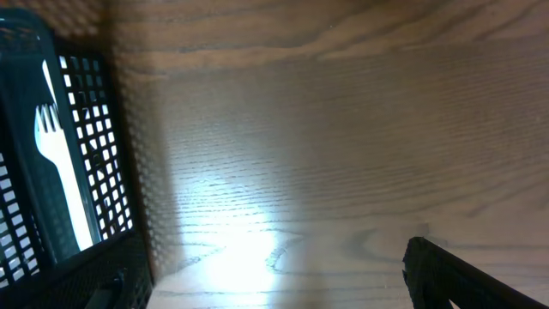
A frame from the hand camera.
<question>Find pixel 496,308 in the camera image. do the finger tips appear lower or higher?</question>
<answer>In the camera image, the finger tips appear higher than pixel 496,308.</answer>
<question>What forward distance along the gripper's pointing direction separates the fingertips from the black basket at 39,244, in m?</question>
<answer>0.143 m along the approach axis.</answer>
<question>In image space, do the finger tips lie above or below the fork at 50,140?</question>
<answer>In the 2D image, the finger tips are below the fork at 50,140.</answer>
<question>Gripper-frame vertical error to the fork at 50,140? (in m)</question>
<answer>The gripper's vertical error to the fork at 50,140, expressed in its own frame, is 0.024 m down.</answer>
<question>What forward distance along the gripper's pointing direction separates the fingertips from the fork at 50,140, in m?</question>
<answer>0.164 m along the approach axis.</answer>
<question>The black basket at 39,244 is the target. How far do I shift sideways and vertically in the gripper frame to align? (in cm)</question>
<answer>It's 23.7 cm left and 12.9 cm down in the gripper's frame.</answer>
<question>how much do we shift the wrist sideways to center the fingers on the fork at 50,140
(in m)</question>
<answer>Roughly 0.207 m left.</answer>
